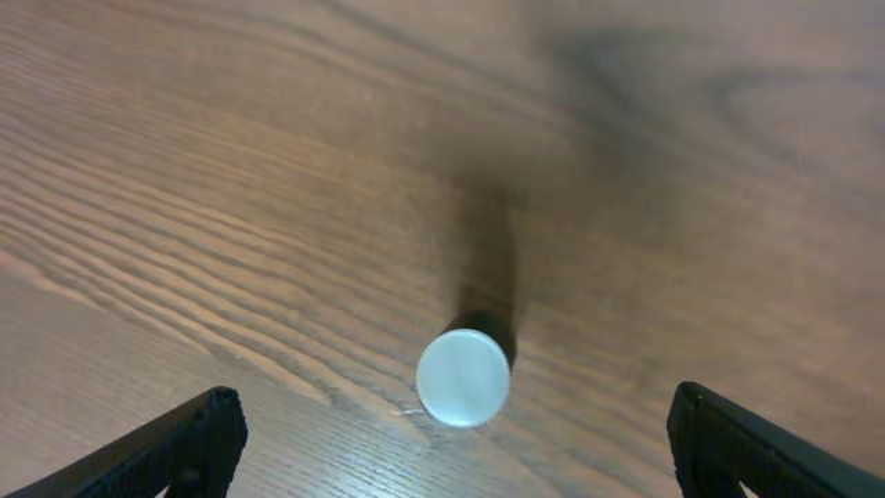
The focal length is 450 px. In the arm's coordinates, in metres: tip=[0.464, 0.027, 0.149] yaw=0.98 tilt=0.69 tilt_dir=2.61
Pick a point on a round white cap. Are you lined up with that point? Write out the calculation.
Round white cap: at (463, 376)
Going straight down, the gripper lands at: (449, 392)
Gap right in the image ≈ 0.004 m
Gap up in the image ≈ 0.004 m
Image right, in the arm's axes = (cos(yaw), sin(yaw)) = (cos(0.98), sin(0.98)) = (0.557, 0.830)
Image up, in the arm's axes = (-sin(yaw), cos(yaw)) = (-0.830, 0.557)
Move = gap right × image right + gap up × image up = 0.004 × (0.557, 0.830) + 0.004 × (-0.830, 0.557) = (-0.001, 0.006) m
New position = tip + move = (0.464, 0.027) + (-0.001, 0.006) = (0.463, 0.033) m
Distance to move = √((-0.001)² + 0.006²) = 0.006 m
Lined up (within 0.02 m)? 0.006 < 0.02, so yes
